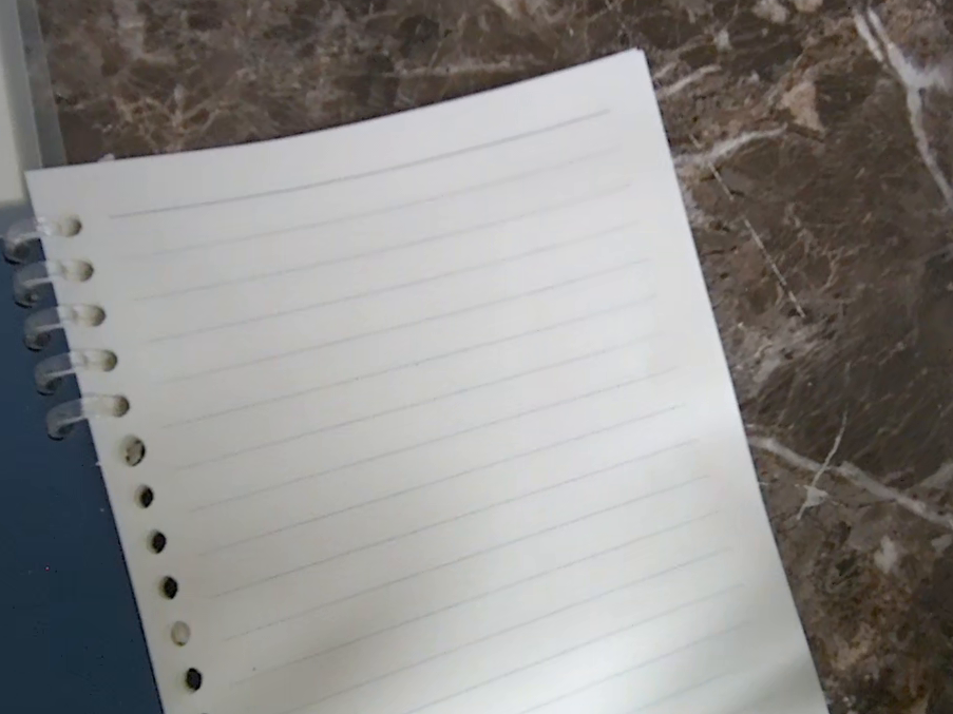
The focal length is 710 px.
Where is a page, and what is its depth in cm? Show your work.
Pixel: (454, 559)
Edges: (154, 663), (757, 488)
Apparent size = sqrt((757 - 154)^2 + (663 - 488)^2) = 628 px
True size: about 15.0 cm
Depth = focal length * true size / apparent size = 710 * 15.0 / 628 = 17.0 cm
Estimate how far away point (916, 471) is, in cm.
20.2
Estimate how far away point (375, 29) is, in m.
0.185
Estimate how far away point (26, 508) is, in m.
0.153
